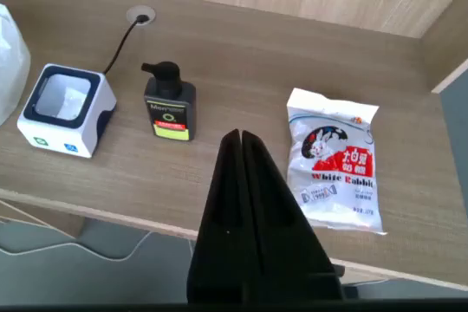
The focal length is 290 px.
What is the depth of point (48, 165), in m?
0.419
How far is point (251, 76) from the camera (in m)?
0.527
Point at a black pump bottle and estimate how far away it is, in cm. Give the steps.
Location: (170, 109)
Endpoints: (146, 103), (195, 99)
Span in pixels = sqrt((195 - 146)^2 + (103 - 99)^2) = 49 px
Real span ≈ 6.4 cm
Distance = focal length * real span / span in pixels = 290 * 6.4 / 49 = 37.9 cm
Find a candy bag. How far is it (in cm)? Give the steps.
Location: (334, 160)
Endpoints: (290, 161), (375, 162)
Span in pixels = sqrt((375 - 290)^2 + (162 - 161)^2) = 85 px
Real span ≈ 13.0 cm
Distance = focal length * real span / span in pixels = 290 * 13.0 / 85 = 44.4 cm
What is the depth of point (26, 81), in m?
0.489
